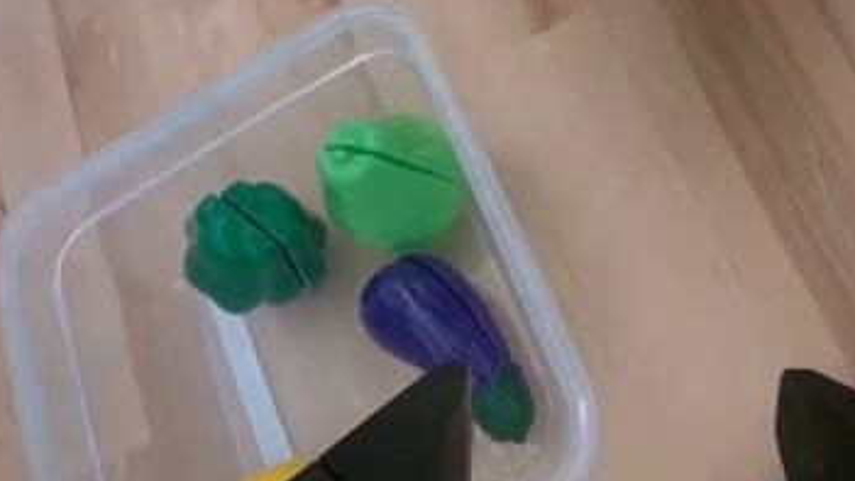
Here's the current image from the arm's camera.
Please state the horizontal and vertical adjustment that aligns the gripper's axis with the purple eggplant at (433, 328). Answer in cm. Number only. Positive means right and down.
(-4.6, 5.2)
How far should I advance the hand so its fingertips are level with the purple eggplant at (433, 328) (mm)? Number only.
136
